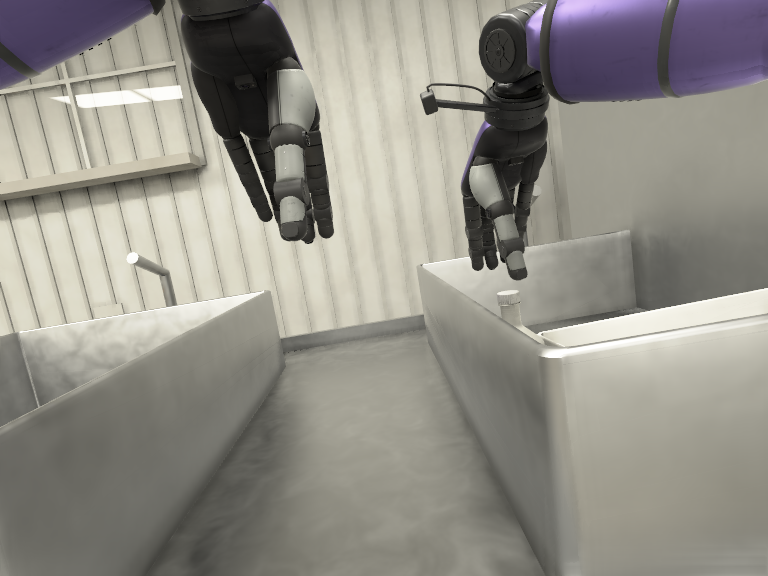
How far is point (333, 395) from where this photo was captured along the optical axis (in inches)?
37.68

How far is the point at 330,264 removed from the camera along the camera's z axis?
8.674ft

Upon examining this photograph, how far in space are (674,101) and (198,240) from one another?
247.4 cm

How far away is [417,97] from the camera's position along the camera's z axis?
2.53 metres

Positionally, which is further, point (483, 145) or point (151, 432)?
point (483, 145)

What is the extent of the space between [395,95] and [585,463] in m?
2.57

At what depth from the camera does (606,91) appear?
439mm

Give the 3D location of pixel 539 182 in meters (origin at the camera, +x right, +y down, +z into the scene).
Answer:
(0.984, -0.667, 2.610)

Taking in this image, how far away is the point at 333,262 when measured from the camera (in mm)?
2643

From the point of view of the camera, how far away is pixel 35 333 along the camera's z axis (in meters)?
1.23

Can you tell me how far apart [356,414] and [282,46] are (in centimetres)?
64.9

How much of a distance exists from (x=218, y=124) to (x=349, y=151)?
2.14 meters

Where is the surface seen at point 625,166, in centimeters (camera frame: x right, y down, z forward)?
(70.6, -35.5, 120.7)

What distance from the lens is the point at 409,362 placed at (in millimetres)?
1103

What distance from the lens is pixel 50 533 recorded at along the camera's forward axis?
371 millimetres

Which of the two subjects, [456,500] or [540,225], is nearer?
[456,500]

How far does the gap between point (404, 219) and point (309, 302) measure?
0.81m

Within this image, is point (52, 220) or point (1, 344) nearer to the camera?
point (1, 344)

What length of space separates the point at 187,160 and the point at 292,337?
153.2 centimetres

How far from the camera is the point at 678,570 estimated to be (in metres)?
0.33

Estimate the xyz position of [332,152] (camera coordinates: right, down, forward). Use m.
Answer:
(-0.318, -0.836, 2.545)

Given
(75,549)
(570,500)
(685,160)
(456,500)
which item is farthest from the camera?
(685,160)

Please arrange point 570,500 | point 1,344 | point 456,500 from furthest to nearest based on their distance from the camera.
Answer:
point 1,344
point 456,500
point 570,500
